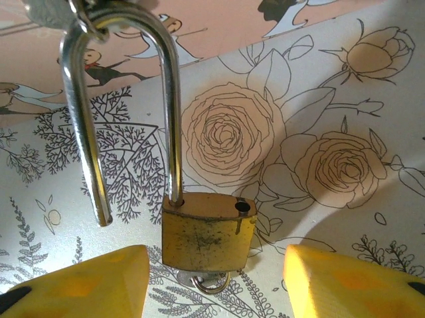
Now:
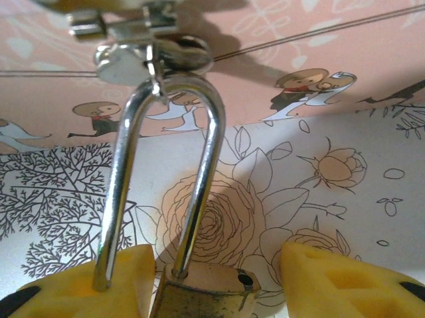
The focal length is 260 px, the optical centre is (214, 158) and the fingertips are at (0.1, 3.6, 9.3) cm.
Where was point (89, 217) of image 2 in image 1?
[122, 144]
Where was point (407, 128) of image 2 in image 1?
out of view
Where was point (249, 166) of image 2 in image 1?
[264, 72]
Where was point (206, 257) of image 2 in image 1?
[228, 169]
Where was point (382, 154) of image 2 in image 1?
out of view
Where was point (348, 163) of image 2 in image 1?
[387, 48]
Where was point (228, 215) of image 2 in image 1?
[246, 127]
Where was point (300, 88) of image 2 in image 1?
out of view
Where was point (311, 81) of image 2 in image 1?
out of view
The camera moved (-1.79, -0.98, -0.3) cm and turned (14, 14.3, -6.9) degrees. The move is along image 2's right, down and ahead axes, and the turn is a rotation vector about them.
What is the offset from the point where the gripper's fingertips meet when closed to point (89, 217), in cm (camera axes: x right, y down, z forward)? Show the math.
Same point in image 1: (122, 144)
Lens distortion: small
With the camera's turn undone = (122, 144) rotated by (-14, -14.3, 6.9) degrees = (37, 194)
Parallax in x = 37 − 89 = -52 px
Pixels from centre = 37 − 214 = -177 px
Depth = (focal length × move right − pixels from centre × move ahead) / parallax = (260 × (-1.79) − (-177) × (-0.3)) / (-52) = (-465.4 − 53.1) / (-52) = -518.5 / (-52) = 10.0 cm
Right of the camera = (x − centre x) × depth / focal length = (89 − 214) × 10.0 / 260 = -4.8 cm
Down from the camera = (y − centre y) × depth / focal length = (217 − 158) × 10.0 / 260 = 2.3 cm
From the fingertips = (right, down, depth) − fingertips = (-4.8, 2.3, 10.0) − (0.1, 3.6, 9.3) = (-4.9, -1.3, 0.7) cm
Would the fingertips close on that exact spot? maybe
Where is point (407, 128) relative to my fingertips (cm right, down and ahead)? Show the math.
Same point in image 1: out of view, so can't triangulate
Depth by eye ≈ 10.6 cm
Right of the camera = (x − centre x) × depth / focal length = (407 − 214) × 10.6 / 260 = 7.9 cm
Down from the camera = (y − centre y) × depth / focal length = (128 − 158) × 10.6 / 260 = -1.2 cm
From the fingertips = (right, down, depth) − fingertips = (7.9, -1.2, 10.6) − (0.1, 3.6, 9.3) = (7.8, -4.8, 1.3) cm
Would the fingertips close on that exact spot? no
